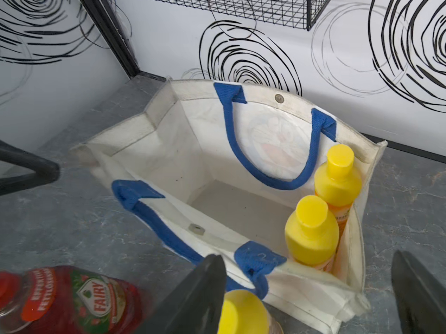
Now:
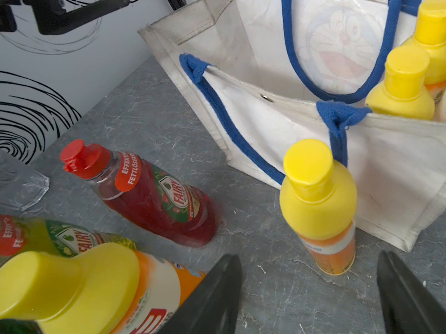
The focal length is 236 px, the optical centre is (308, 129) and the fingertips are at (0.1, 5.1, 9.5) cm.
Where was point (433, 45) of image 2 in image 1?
[339, 181]
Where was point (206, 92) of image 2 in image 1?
[140, 214]
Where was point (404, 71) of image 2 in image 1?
[308, 225]
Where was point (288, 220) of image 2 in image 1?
out of view
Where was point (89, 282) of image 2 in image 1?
out of view
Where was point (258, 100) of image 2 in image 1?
[188, 232]
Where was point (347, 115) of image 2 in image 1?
[258, 269]
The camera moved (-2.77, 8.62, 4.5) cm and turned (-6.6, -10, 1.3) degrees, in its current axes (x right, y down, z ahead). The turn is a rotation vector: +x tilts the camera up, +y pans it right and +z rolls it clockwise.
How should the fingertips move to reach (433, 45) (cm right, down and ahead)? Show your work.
Match in image 1: (339, 181)
Lens distortion: small, but non-square pixels can throw off triangulation
Estimated depth ≈ 19.8 cm
Right of the camera ≈ 10.6 cm
Down from the camera ≈ -6.6 cm
From the fingertips = (right, down, depth) - fingertips = (10.6, -6.6, 19.8) - (0.1, 5.1, 9.5) = (10.5, -11.7, 10.3) cm
Would closing now pinch that exact spot? no
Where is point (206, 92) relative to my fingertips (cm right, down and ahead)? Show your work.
Match in image 1: (140, 214)
Lens distortion: small, but non-square pixels can throw off triangulation
Estimated depth ≈ 22.8 cm
Right of the camera ≈ -9.8 cm
Down from the camera ≈ -3.3 cm
From the fingertips = (right, down, depth) - fingertips = (-9.8, -3.3, 22.8) - (0.1, 5.1, 9.5) = (-9.9, -8.4, 13.3) cm
Would closing now pinch that exact spot? no
